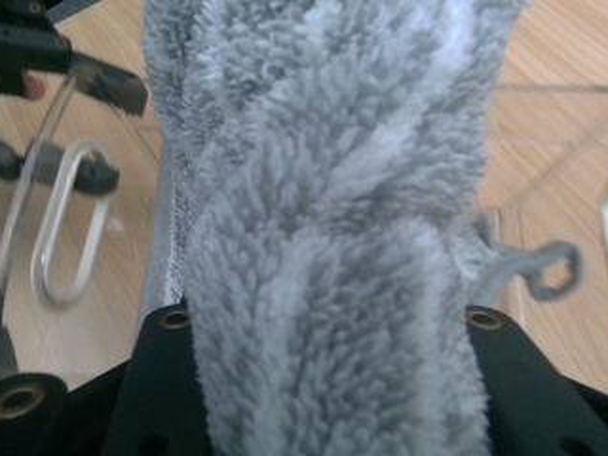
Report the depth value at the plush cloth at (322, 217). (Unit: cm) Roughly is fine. 6 cm
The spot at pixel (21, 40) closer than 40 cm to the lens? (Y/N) Y
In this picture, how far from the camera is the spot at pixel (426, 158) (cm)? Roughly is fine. 6 cm
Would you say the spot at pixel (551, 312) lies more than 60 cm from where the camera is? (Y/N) N
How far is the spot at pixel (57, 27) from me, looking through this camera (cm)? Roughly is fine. 37 cm
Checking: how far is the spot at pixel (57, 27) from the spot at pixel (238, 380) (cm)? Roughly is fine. 44 cm
